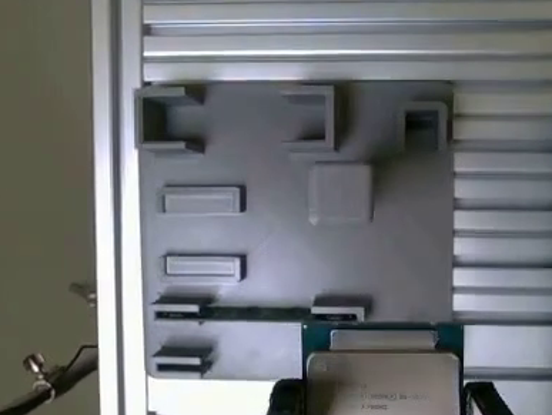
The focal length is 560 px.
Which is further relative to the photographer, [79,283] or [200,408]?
[79,283]

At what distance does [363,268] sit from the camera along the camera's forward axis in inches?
14.74

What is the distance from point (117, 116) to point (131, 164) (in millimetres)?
37

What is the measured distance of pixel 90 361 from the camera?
2.195 ft

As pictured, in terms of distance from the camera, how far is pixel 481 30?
368 mm

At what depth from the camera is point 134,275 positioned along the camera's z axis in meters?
0.409

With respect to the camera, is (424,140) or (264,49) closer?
(424,140)

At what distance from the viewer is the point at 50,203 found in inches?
49.91

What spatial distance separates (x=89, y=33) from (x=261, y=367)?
1065 mm

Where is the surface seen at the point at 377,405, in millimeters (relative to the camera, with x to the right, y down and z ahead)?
(26, 50, 138)

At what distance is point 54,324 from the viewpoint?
49.78 inches

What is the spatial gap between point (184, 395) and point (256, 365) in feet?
0.194

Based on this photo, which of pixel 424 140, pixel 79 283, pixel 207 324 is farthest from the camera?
pixel 79 283

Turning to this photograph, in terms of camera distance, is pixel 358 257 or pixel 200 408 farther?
pixel 200 408

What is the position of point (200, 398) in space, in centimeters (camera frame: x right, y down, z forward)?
(-5.4, 13.7, 40.1)

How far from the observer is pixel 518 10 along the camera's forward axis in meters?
0.364

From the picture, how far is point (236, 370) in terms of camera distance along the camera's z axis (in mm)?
389

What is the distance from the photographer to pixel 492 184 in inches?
14.43

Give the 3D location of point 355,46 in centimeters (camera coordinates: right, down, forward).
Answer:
(5.4, -10.8, 38.1)

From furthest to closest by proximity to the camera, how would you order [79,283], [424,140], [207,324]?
[79,283] → [207,324] → [424,140]

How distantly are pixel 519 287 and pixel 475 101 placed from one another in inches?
5.07

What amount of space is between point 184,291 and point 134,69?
15.8 centimetres

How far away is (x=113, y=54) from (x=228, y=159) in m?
0.112
